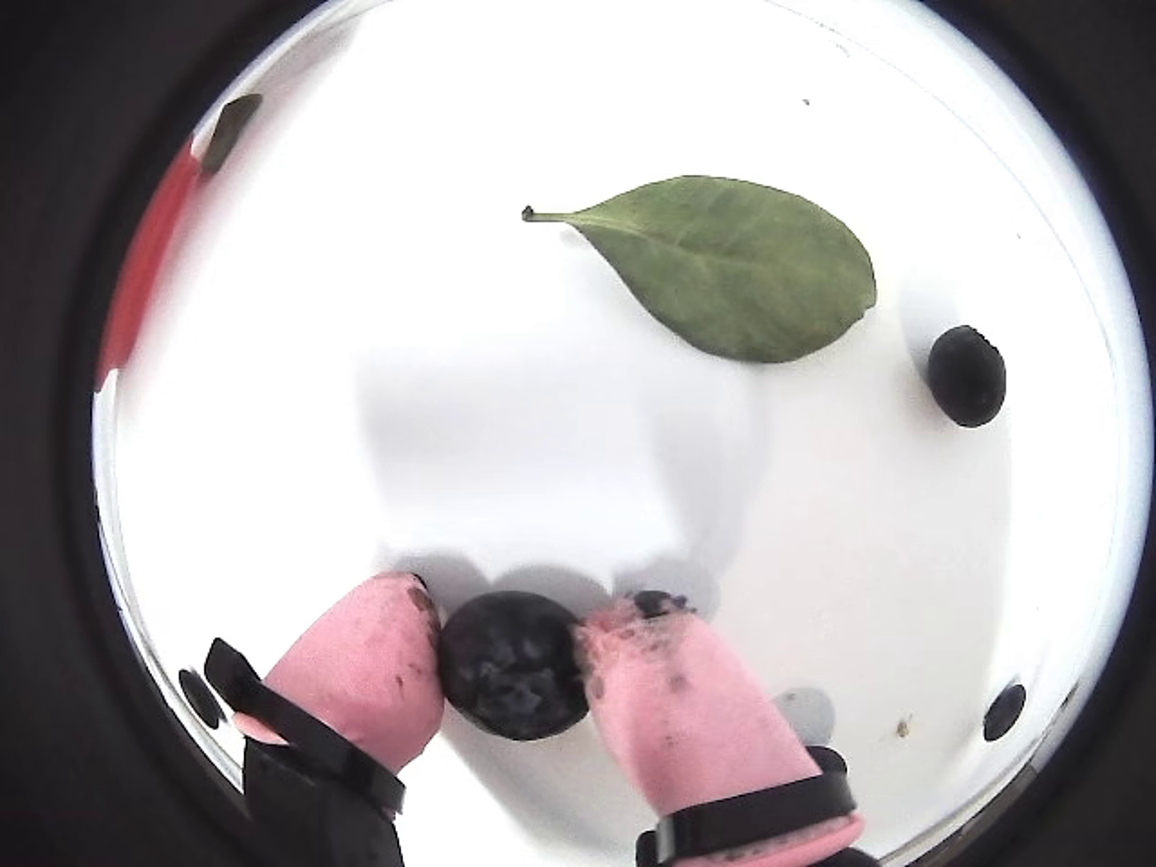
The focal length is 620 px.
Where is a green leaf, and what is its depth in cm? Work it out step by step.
Position in the image: (732, 266)
Edges: (654, 316), (754, 183)
Size in the image = sqrt((754 - 654)^2 + (316 - 183)^2) = 166 px
Real size ≈ 3.2 cm
Depth = focal length * real size / size in the image = 620 * 3.2 / 166 = 12.0 cm
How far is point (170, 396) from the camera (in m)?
0.12
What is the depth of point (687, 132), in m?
0.13
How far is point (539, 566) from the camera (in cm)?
12.0
